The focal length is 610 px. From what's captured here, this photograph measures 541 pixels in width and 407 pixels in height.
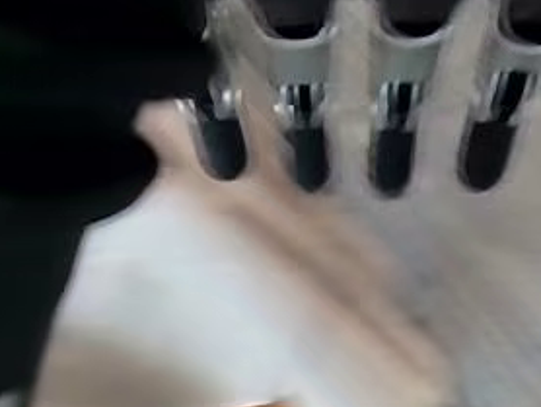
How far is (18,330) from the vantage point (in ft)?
0.279

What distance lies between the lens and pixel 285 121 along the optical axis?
0.532 feet

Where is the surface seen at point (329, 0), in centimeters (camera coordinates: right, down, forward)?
(1.2, -3.8, 12.1)

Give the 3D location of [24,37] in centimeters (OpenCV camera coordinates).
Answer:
(-2.2, -1.5, 6.1)

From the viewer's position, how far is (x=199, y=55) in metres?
0.071

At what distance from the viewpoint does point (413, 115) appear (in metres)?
0.162

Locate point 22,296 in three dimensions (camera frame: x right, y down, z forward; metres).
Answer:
(-0.032, 0.012, 0.082)

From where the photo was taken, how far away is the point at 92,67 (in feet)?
0.211

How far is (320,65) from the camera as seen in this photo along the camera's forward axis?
0.480 feet

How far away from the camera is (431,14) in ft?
0.405

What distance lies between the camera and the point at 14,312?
0.083 metres

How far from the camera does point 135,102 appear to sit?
71 millimetres
